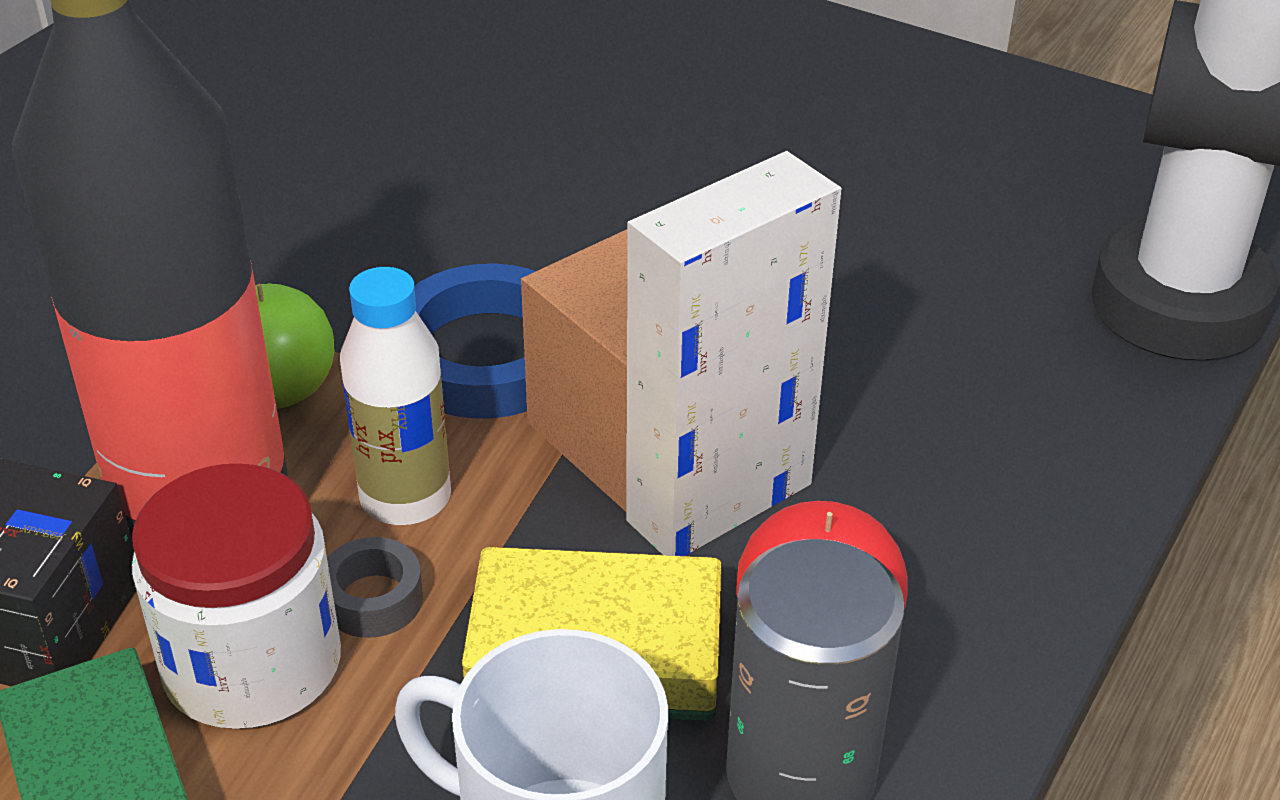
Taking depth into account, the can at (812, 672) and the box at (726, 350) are 0.181 metres apart.
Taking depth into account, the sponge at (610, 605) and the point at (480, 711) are 0.118 metres apart.
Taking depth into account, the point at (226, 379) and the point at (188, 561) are 0.092 metres apart.
